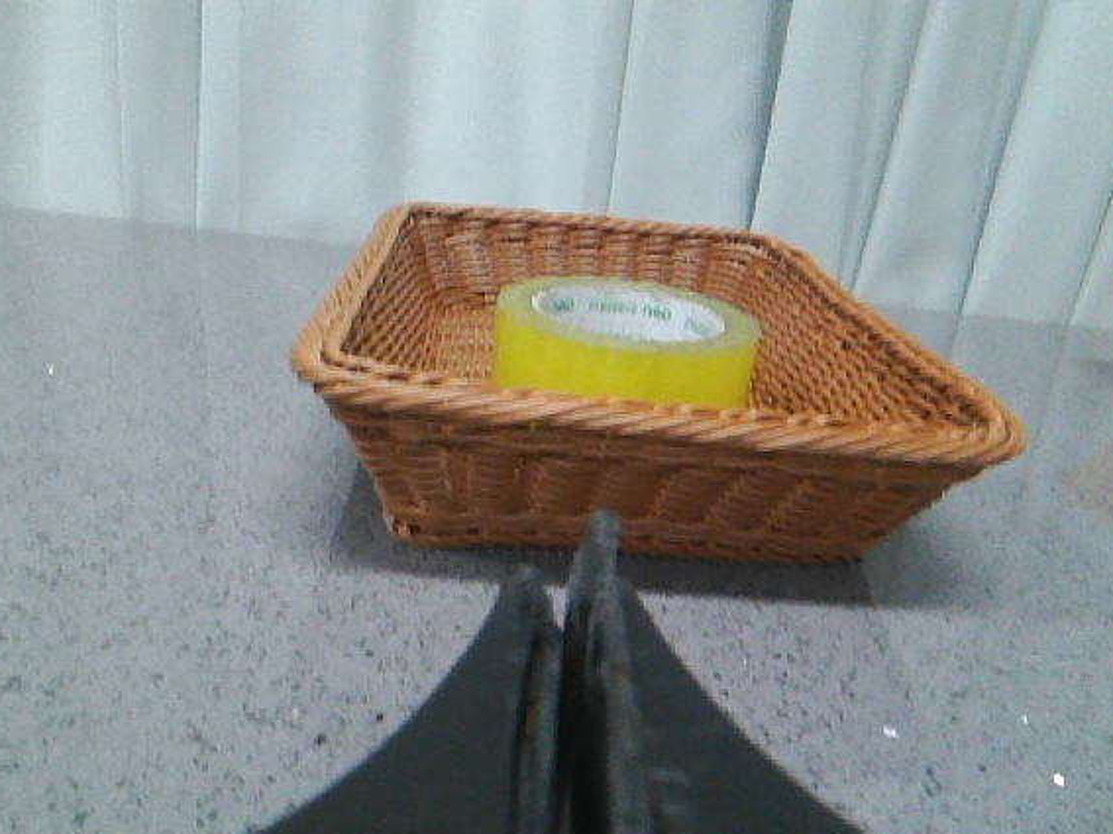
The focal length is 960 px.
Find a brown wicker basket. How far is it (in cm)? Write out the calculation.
Position in the image: (860, 426)
Opposite edges: (296, 369), (994, 399)
Size in the image = √((994 − 296)² + (399 − 369)²) = 699 px
Physical size ≈ 23.7 cm
Distance = focal length × physical size / size in the image = 960 × 23.7 / 699 = 32.5 cm
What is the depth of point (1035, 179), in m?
0.768
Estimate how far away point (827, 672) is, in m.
0.292
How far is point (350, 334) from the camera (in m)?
0.347
